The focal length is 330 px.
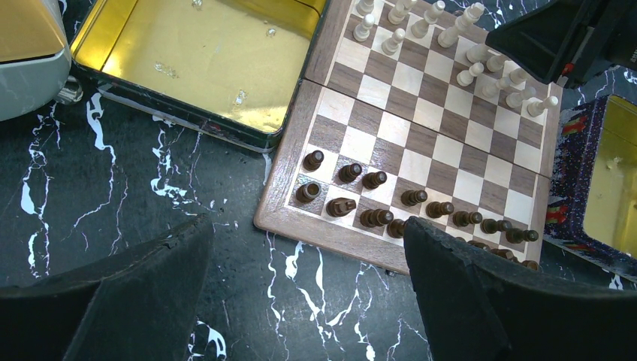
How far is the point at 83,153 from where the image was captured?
0.28 metres

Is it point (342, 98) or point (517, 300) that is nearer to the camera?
point (517, 300)

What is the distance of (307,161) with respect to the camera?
11.29 inches

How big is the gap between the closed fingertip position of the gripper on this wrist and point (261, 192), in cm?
16.3

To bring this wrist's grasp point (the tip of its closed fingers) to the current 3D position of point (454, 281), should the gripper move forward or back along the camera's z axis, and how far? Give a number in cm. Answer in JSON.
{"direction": "back", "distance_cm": 5.3}

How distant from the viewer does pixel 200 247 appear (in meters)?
0.13

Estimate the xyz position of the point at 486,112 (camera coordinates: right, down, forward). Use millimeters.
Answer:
(186, -76, 346)

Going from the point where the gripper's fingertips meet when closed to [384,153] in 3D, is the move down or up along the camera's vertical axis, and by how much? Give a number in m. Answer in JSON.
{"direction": "up", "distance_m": 0.047}

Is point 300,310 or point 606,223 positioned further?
point 606,223

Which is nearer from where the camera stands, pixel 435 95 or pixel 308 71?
pixel 308 71

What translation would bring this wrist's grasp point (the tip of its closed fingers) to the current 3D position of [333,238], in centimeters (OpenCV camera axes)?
(2.1, 3.1, 13.9)

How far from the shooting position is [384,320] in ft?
1.02

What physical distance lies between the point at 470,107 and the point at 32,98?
0.38m

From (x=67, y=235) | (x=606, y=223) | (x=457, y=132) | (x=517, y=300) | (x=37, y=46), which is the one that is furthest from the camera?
(x=606, y=223)

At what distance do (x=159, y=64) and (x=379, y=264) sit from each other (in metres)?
0.28

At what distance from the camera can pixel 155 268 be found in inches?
3.71

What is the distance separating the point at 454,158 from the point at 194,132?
0.26 metres

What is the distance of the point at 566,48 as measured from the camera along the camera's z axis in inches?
9.82

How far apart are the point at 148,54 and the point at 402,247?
0.30m

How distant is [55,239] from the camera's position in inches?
10.34

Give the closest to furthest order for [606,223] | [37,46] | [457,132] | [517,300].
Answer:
[517,300]
[37,46]
[457,132]
[606,223]

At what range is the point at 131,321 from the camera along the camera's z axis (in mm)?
82

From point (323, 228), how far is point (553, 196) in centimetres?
26.3

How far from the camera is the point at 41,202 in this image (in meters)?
0.27

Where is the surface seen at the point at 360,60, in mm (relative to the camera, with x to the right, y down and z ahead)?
(47, -122, 322)

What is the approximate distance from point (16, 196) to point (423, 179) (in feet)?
1.16

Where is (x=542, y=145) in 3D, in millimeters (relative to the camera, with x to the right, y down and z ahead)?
(254, -42, 354)
